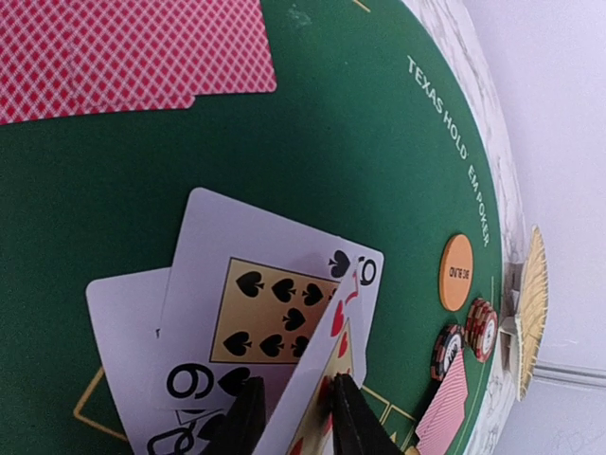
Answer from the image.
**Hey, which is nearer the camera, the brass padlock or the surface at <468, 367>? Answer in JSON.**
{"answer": null}

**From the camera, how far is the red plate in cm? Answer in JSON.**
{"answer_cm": null}

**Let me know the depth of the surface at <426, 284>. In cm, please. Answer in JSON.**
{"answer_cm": 16.7}

